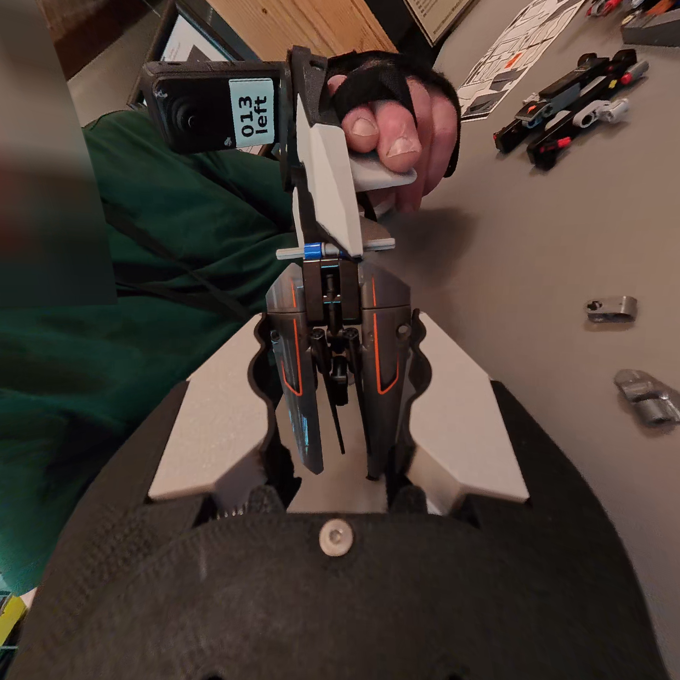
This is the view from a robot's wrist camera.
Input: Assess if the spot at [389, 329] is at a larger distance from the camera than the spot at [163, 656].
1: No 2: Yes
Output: 2
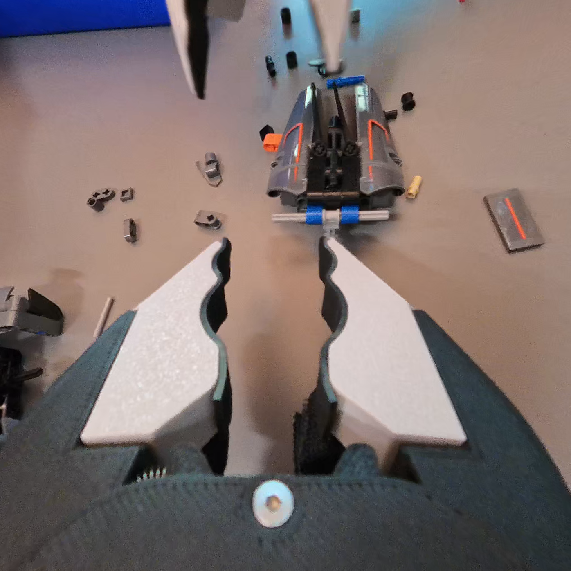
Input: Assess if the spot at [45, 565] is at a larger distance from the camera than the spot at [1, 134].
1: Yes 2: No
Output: 2
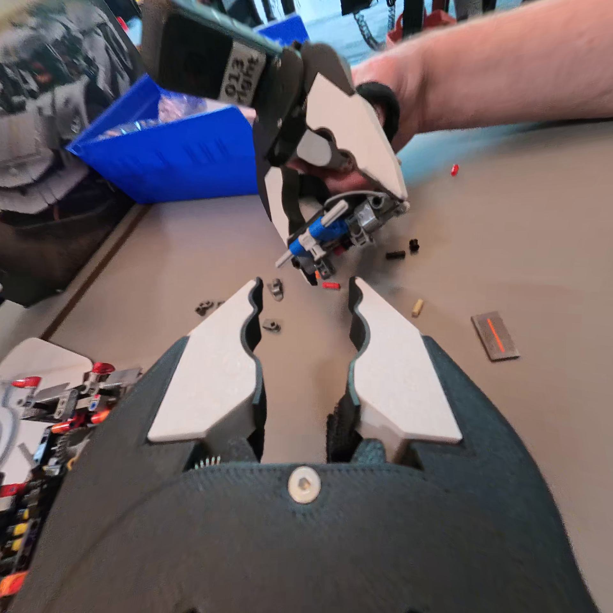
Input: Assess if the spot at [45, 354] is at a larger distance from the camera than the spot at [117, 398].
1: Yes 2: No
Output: 1
